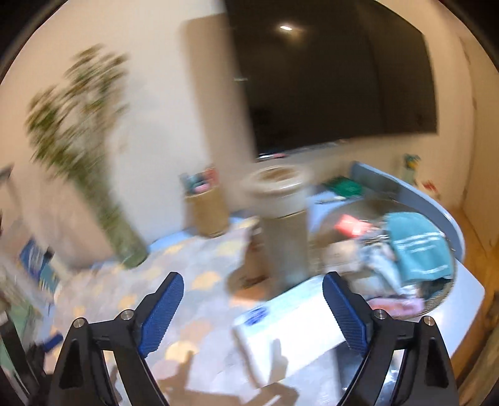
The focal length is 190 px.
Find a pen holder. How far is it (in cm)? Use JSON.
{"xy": [208, 209], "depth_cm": 43.3}
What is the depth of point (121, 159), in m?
0.39
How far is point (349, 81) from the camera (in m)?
0.34
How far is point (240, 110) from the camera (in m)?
0.42
